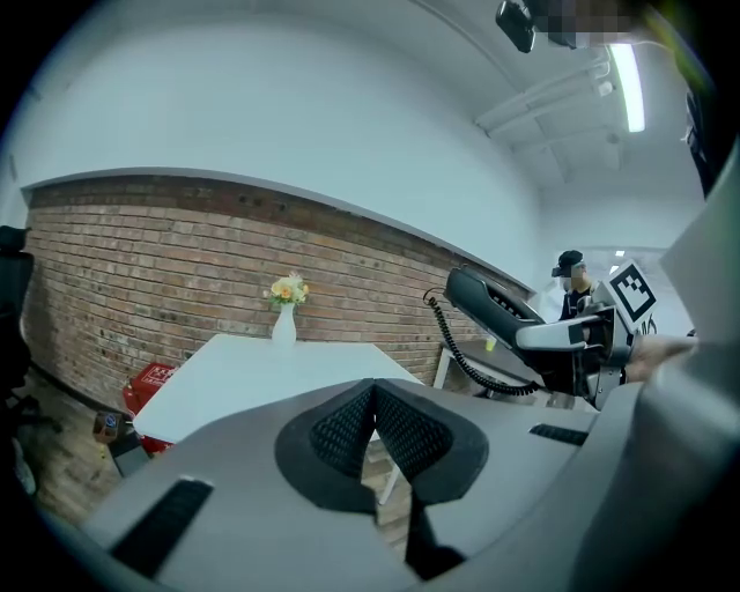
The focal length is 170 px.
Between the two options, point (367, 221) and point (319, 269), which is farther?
point (367, 221)

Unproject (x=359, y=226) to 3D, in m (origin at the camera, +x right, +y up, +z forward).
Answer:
(-0.063, 0.362, 0.873)

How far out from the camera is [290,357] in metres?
0.622

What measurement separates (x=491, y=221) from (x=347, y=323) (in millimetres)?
1370

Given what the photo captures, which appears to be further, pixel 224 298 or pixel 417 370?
pixel 417 370

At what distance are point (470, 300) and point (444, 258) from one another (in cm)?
104.7

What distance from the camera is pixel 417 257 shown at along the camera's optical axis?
3.470ft

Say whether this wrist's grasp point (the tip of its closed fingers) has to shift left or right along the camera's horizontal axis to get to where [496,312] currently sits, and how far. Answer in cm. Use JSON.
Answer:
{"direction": "right", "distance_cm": 15.2}

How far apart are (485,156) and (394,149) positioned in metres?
1.042

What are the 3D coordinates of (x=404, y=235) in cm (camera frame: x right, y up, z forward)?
(19.6, 35.8, 99.7)

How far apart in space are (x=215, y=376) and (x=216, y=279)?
17.46 inches

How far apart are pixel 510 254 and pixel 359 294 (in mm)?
1511

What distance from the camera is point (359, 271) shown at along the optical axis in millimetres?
900

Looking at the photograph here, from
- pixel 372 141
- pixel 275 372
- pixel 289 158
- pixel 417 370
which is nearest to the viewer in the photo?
pixel 275 372

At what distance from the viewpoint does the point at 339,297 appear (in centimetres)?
86.8

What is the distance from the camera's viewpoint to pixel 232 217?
2.010 ft

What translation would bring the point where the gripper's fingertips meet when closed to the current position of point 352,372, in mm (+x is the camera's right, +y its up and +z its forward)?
(-78, -233, 500)

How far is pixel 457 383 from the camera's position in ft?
4.480

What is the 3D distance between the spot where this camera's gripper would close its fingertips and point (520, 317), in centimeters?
19.7

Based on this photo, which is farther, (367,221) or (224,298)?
(367,221)

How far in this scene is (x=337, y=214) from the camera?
0.817 m

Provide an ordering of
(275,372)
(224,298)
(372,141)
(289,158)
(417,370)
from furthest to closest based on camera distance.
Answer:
(417,370)
(372,141)
(224,298)
(289,158)
(275,372)

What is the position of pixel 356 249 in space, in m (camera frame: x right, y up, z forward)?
(-0.074, 0.239, 0.882)

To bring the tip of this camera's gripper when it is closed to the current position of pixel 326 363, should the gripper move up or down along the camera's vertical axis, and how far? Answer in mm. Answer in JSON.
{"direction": "down", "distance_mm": 212}

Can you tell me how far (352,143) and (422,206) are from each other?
0.482 metres

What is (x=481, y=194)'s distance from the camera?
3.657 ft

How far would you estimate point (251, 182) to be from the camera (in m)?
0.559
